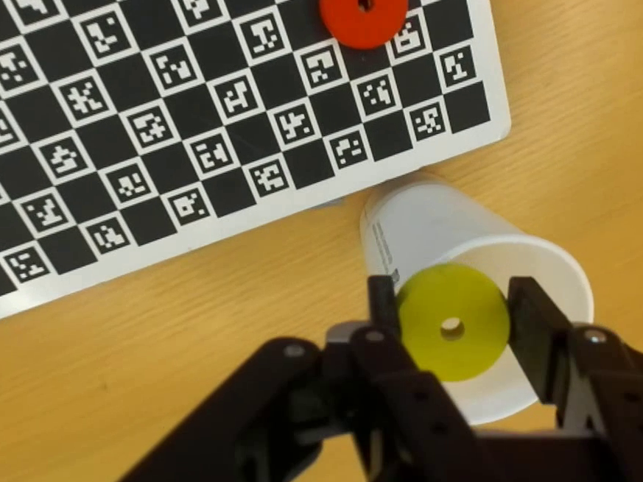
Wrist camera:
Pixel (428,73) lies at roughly 24 cm from the camera.
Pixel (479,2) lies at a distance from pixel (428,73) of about 4 cm.
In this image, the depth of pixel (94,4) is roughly 22 cm.
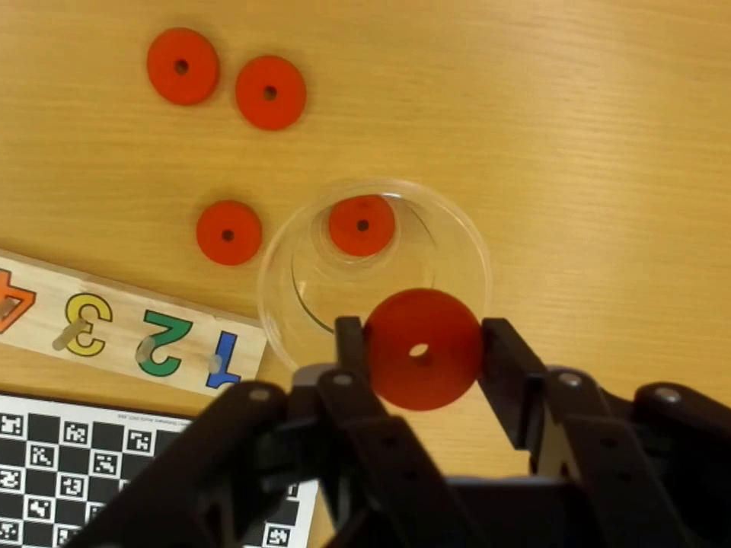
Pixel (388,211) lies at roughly 29 cm from the camera.
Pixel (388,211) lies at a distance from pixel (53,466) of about 27 cm.
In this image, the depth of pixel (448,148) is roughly 31 cm.
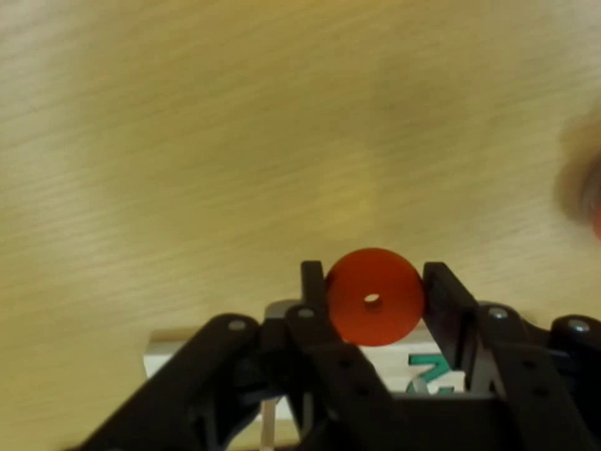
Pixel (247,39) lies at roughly 18 cm from the camera.
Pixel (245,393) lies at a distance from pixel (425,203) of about 13 cm.
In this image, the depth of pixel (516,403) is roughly 9 cm.
